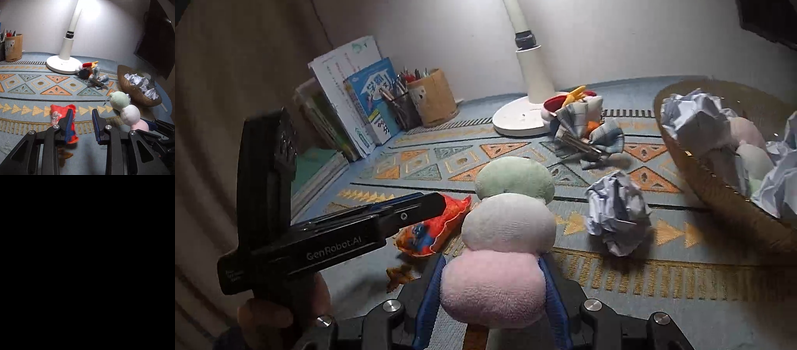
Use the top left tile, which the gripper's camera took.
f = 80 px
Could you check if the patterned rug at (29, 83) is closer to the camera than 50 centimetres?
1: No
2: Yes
2: Yes

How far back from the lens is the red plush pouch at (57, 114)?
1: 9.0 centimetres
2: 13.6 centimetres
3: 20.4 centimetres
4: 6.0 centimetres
2: 13.6 centimetres

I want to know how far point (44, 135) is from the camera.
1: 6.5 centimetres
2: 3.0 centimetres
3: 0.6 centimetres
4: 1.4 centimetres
1: 6.5 centimetres

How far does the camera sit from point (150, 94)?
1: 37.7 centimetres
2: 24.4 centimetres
2: 24.4 centimetres

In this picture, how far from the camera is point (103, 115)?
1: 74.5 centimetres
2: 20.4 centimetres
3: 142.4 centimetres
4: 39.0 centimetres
2: 20.4 centimetres

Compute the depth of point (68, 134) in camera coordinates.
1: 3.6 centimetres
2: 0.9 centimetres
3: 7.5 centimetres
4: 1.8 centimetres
3: 7.5 centimetres

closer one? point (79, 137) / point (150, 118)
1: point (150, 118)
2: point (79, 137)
2: point (79, 137)

